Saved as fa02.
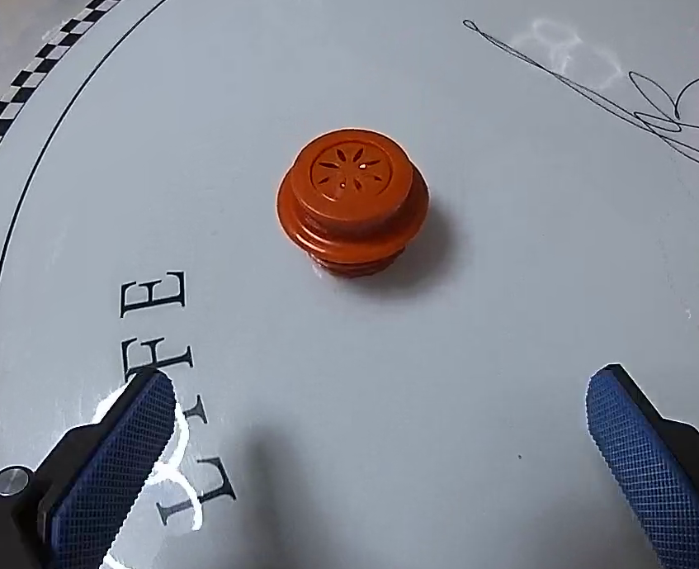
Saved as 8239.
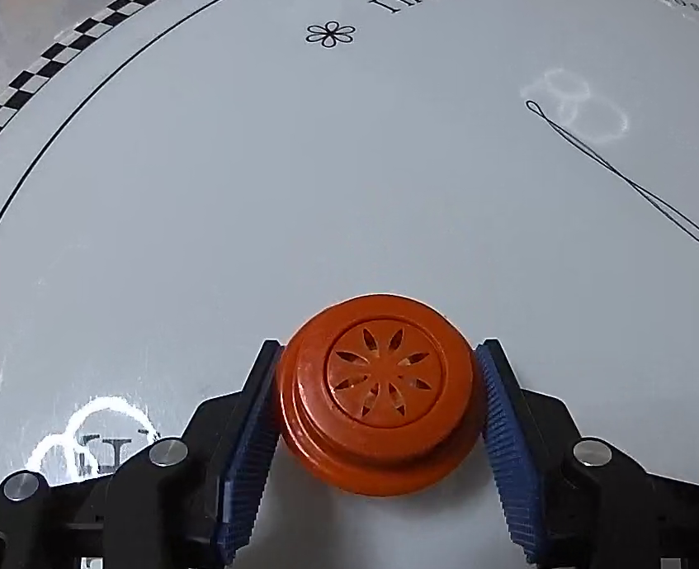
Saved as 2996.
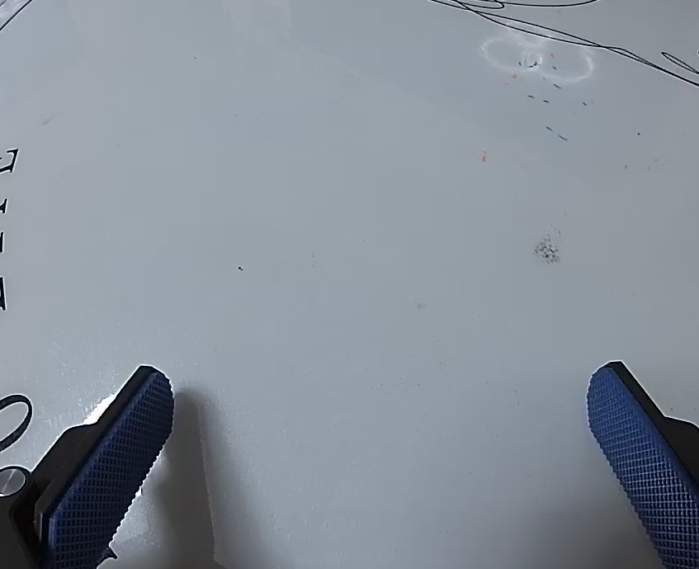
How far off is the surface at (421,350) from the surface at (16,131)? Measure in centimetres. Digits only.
18.4
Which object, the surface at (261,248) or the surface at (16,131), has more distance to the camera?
surface at (16,131)
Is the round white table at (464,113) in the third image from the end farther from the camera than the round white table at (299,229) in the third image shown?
Yes
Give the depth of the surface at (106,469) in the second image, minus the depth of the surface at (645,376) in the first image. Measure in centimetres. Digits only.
-2.4
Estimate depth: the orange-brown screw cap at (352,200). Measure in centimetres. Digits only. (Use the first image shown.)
13.6
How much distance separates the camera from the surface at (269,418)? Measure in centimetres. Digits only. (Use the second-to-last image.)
9.7
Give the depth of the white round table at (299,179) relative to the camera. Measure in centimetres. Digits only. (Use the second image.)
16.9
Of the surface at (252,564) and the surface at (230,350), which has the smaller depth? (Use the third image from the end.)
surface at (252,564)
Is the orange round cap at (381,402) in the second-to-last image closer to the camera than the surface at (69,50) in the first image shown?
Yes
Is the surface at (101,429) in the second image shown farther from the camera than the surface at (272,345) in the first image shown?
No
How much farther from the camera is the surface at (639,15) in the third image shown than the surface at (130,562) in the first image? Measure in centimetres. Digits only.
7.7
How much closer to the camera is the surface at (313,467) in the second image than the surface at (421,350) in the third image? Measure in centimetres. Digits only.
2.8
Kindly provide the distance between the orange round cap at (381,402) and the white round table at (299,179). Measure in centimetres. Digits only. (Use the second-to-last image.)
9.9
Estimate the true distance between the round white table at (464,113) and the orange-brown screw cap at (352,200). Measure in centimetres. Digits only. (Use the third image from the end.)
8.8
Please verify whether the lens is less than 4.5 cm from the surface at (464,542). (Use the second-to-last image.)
No
